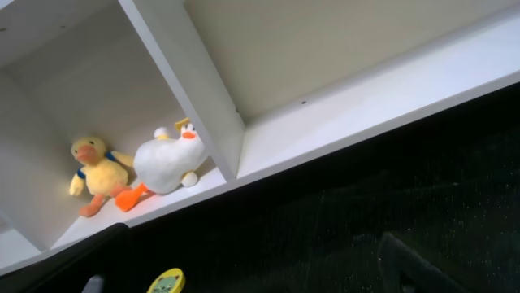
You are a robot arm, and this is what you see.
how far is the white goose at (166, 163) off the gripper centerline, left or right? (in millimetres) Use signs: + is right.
-124
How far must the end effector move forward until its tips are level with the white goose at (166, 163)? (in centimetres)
22.1
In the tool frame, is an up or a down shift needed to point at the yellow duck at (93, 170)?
down
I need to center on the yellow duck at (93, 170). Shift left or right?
left
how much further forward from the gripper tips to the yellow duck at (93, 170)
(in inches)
11.5
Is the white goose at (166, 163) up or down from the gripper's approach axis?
down
